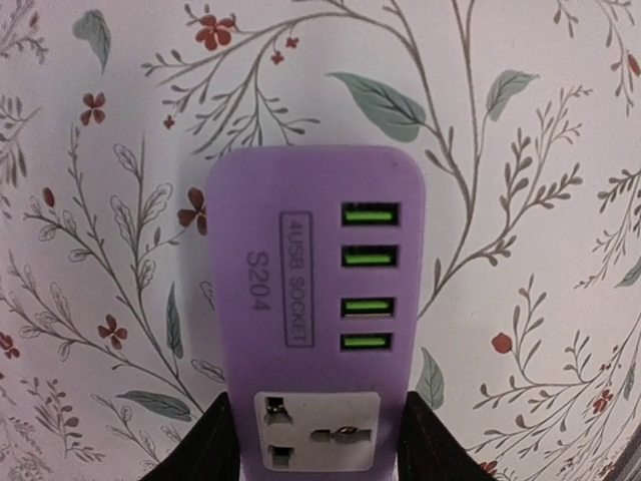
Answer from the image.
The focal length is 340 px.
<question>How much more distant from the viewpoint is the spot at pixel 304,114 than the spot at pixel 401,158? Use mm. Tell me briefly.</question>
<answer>Roughly 28 millimeters farther from the camera.</answer>
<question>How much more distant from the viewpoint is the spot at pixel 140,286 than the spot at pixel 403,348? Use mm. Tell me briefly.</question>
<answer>Roughly 29 millimeters farther from the camera.</answer>
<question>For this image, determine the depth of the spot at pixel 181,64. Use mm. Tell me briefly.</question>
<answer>Looks like 93 millimeters.</answer>
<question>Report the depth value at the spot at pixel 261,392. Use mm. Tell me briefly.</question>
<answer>82 millimeters or so.</answer>
